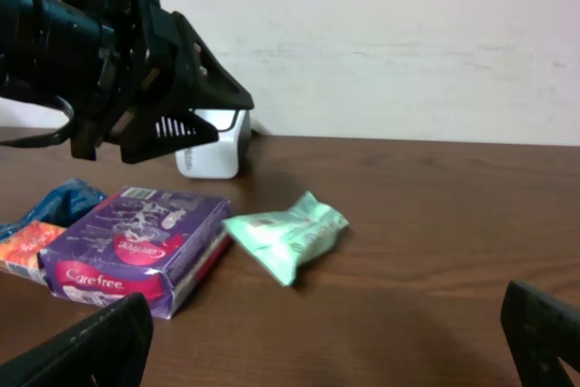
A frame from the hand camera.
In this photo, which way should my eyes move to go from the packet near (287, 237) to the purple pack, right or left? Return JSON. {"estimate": "left"}
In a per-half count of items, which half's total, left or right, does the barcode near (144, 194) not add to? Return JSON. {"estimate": "right"}
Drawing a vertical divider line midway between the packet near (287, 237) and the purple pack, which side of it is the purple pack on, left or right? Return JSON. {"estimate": "left"}
